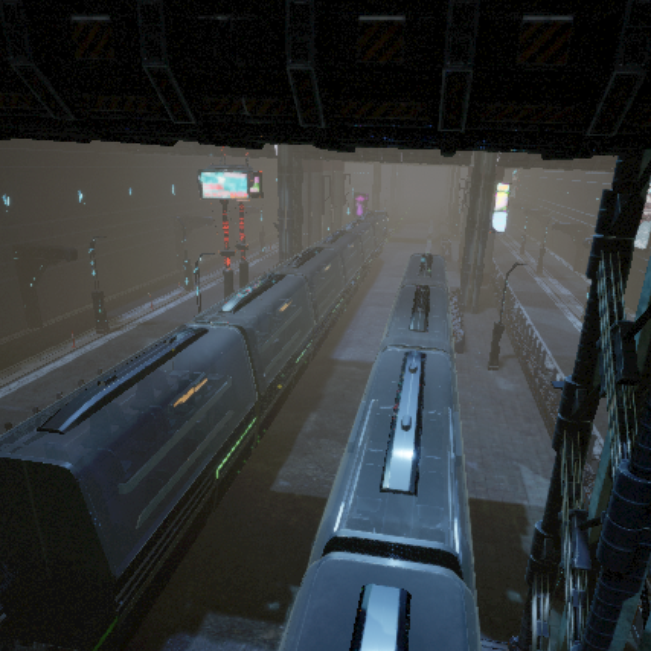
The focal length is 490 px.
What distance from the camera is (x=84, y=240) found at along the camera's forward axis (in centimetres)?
3450

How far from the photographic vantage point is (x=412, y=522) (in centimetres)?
962

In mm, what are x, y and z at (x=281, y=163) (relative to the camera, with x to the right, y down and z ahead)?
(-2943, -11189, 34758)

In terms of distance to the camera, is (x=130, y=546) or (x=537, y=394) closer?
(x=130, y=546)

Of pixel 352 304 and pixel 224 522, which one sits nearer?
pixel 224 522

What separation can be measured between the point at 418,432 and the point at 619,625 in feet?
13.8

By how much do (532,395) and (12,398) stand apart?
75.6 ft

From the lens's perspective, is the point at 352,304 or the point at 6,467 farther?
the point at 352,304

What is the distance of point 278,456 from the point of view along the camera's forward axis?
19340 millimetres

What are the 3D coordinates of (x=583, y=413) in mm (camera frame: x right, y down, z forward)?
(4173, 1437, 7558)

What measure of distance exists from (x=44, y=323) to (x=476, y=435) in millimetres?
26562

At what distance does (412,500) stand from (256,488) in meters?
8.61

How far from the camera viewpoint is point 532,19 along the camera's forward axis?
3.91 metres

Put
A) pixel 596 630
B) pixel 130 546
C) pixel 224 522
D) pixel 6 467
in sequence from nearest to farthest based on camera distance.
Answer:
pixel 596 630, pixel 6 467, pixel 130 546, pixel 224 522

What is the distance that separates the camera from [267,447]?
1998 centimetres

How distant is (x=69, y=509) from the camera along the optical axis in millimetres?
9189

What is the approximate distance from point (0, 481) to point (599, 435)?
64.4 feet

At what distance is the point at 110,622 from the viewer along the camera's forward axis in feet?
32.6

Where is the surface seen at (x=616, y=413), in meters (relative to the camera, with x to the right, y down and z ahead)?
(3.66, 1.11, 5.84)

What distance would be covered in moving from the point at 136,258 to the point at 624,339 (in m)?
40.0

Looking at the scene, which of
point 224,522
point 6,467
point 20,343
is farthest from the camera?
point 20,343

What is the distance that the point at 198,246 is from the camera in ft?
168

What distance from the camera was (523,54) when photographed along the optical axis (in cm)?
399
